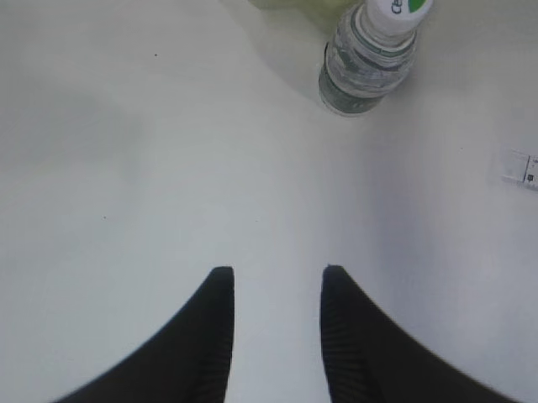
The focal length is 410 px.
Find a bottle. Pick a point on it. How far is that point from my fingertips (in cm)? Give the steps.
Where the fingertips would meet: at (278, 309), depth ~ 12.0 cm
Bottle: at (371, 50), depth ~ 25.2 cm
Forward = object depth - fingertip depth = 25.2 - 12.0 = 13.2 cm
Right of the fingertips ~ 5.9 cm
Down from the fingertips ~ -11.8 cm
Distance = sqrt(forward**2 + right**2 + down**2) = sqrt(13.2**2 + 5.9**2 + (-11.8)**2) = 18.7 cm
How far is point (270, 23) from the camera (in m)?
0.395
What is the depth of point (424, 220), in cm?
38.3
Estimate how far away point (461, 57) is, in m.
0.385
